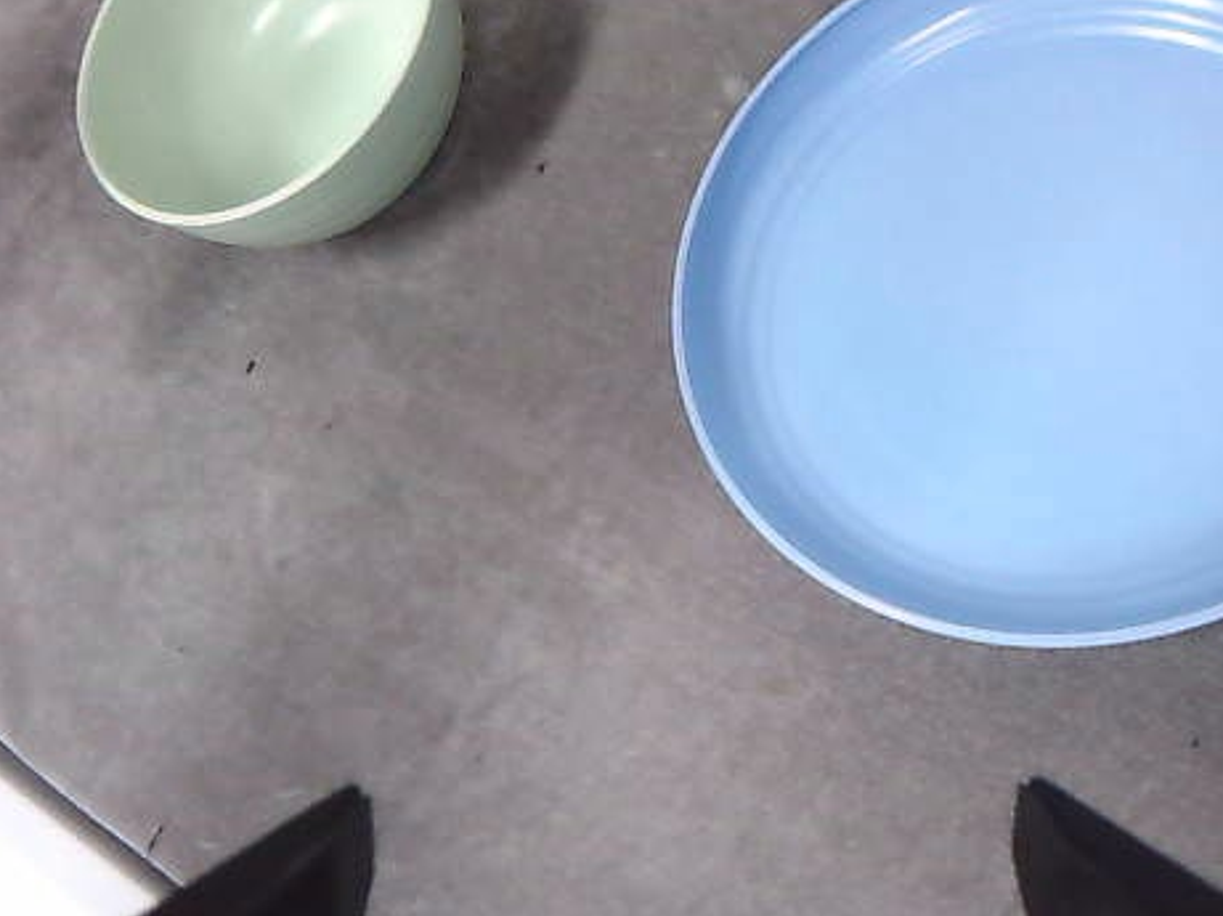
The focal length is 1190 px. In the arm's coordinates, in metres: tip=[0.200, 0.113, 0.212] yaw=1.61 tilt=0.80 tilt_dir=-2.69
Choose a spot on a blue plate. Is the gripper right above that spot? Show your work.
Blue plate: at (1099, 253)
Spot straight below the gripper: (990, 910)
Offset right in the picture ≈ 0.044 m
Offset up in the picture ≈ 0.168 m
Picture right, in the arm's axes = (cos(yaw), sin(yaw)) = (cos(1.61), sin(1.61)) = (-0.039, 0.999)
Picture up, in the arm's axes = (-sin(yaw), cos(yaw)) = (-0.999, -0.039)
Move = offset right * picture right + offset up * picture up = 0.044 * (-0.039, 0.999) + 0.168 * (-0.999, -0.039) = (-0.170, 0.037) m
Goal = tip + move = (0.200, 0.113) + (-0.170, 0.037) = (0.030, 0.150) m
Length of the move = sqrt((-0.170)^2 + 0.037^2) = 0.174 m
Lined up (within 0.02 m)? 0.174 >= 0.02, so no
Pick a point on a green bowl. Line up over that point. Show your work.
Green bowl: at (266, 88)
Spot straight below the gripper: (990, 910)
Offset right in the picture ≈ -0.232 m
Offset up in the picture ≈ 0.286 m
Picture right, in the arm's axes = (cos(yaw), sin(yaw)) = (cos(1.61), sin(1.61)) = (-0.039, 0.999)
Picture up, in the arm's axes = (-sin(yaw), cos(yaw)) = (-0.999, -0.039)
Move = offset right * picture right + offset up * picture up = -0.232 * (-0.039, 0.999) + 0.286 * (-0.999, -0.039) = (-0.277, -0.243) m
Goal = tip + move = (0.200, 0.113) + (-0.277, -0.243) = (-0.077, -0.130) m
Length of the move = sqrt((-0.277)^2 + (-0.243)^2) = 0.368 m
Lined up to begin with (within 0.02 m)? 0.368 >= 0.02, so no
